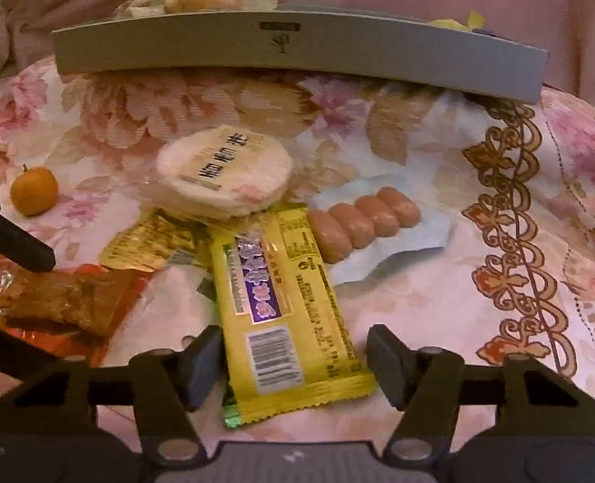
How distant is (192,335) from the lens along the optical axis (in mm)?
161

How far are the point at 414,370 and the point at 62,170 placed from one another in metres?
0.29

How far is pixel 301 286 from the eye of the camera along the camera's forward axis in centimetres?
16.9

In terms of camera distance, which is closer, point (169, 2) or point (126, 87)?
point (169, 2)

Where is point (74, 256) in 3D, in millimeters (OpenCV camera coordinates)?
(-127, 9, 201)

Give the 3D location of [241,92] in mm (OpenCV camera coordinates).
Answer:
(-37, -99, 250)

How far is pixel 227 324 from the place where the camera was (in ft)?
0.52

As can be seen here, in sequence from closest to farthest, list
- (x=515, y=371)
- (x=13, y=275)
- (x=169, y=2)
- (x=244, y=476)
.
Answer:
(x=244, y=476) → (x=515, y=371) → (x=13, y=275) → (x=169, y=2)

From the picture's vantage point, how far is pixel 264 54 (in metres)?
0.22

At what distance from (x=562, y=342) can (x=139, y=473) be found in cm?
18.2

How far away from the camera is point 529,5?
415 mm

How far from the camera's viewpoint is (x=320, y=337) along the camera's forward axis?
15.1cm

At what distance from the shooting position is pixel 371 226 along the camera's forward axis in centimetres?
20.4

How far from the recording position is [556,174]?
21.5cm

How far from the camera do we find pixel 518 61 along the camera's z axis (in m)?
0.19

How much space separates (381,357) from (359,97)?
0.18 metres

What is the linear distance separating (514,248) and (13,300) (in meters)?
0.27

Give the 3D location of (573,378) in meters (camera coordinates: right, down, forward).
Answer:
(0.121, 0.061, 0.136)

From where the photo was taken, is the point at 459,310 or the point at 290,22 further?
the point at 290,22

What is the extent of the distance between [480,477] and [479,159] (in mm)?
224

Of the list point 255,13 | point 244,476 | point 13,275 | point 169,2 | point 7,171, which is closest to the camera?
point 244,476

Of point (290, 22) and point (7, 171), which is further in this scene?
point (7, 171)

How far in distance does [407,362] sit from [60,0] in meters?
0.56
